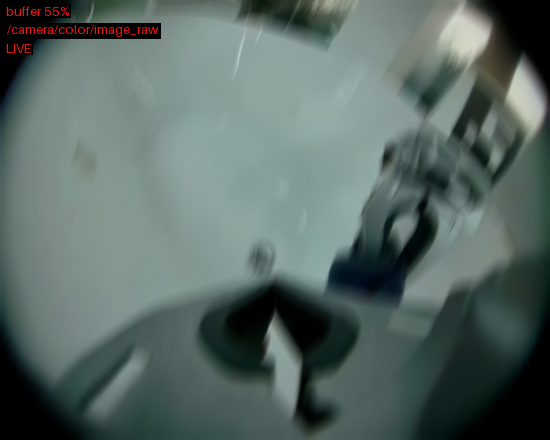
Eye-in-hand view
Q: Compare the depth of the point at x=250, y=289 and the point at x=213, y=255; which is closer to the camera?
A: The point at x=250, y=289.
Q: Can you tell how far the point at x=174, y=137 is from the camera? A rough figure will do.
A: 39 cm.
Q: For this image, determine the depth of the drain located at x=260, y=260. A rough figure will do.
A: 32 cm.
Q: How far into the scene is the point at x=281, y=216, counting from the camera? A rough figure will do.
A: 35 cm.
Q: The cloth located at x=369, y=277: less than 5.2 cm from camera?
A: No.
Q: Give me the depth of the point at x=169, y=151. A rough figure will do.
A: 37 cm.
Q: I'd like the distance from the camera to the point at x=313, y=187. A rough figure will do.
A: 33 cm.
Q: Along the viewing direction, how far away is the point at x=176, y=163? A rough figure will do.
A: 37 cm.
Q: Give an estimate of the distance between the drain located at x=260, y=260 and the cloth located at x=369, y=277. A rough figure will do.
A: 27 cm.
